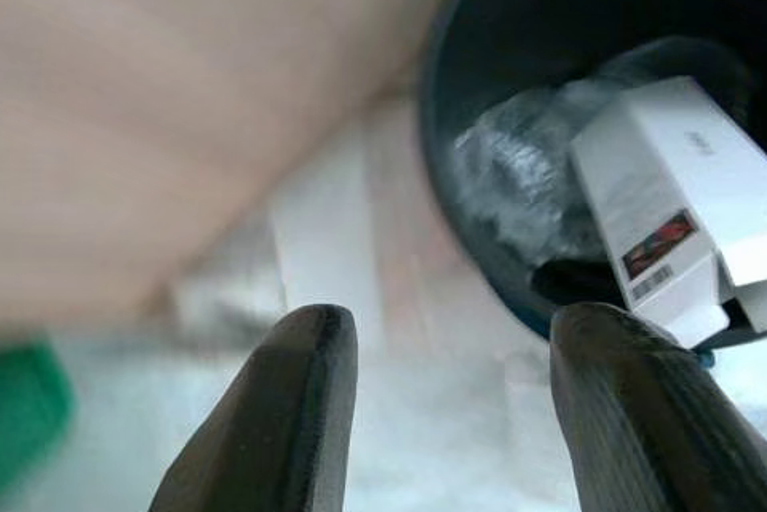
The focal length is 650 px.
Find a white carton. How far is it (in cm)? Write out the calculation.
Pixel: (689, 200)
Opposite edges: (620, 292), (763, 152)
Apparent size = √((763 - 620)² + (292 - 152)²) = 200 px
Real size ≈ 12.3 cm
Distance from the camera = focal length × real size / apparent size = 650 × 12.3 / 200 = 40.0 cm
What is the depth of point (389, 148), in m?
0.68
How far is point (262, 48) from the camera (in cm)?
47.0
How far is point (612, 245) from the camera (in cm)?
43.5
